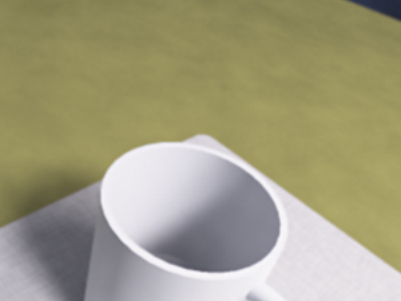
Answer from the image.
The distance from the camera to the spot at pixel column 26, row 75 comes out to 425 millimeters.
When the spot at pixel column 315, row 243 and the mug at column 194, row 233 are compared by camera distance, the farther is the spot at pixel column 315, row 243.
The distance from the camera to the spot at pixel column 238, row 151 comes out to 413 millimeters.
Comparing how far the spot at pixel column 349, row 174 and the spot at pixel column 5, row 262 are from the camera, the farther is the spot at pixel column 349, row 174.
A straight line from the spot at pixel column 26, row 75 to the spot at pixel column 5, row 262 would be 209 millimeters long.
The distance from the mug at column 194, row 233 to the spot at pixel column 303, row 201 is 129 millimeters.
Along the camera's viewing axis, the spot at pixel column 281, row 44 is 610 millimeters out.
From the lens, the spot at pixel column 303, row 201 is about 382 millimeters away.
